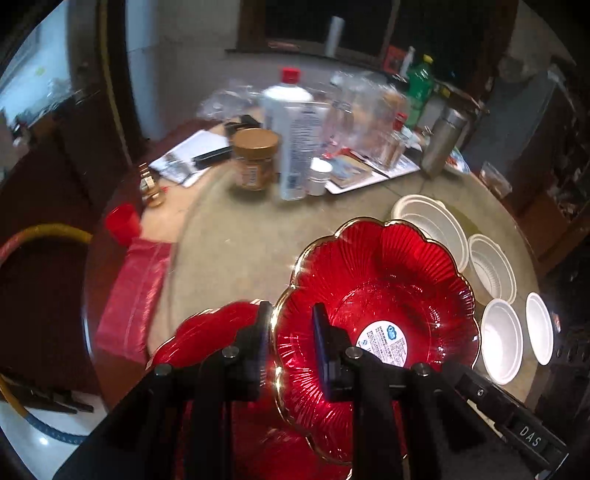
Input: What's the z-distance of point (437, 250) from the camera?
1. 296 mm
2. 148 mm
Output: 2
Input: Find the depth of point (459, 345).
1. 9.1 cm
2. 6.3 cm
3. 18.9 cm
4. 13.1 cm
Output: 4
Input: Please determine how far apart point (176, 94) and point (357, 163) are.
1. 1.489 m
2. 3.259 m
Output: 1
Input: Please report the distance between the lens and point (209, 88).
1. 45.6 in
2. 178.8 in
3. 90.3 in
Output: 1
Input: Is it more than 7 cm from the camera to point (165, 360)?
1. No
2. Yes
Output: 2
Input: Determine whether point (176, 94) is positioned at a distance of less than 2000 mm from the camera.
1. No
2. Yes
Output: 2
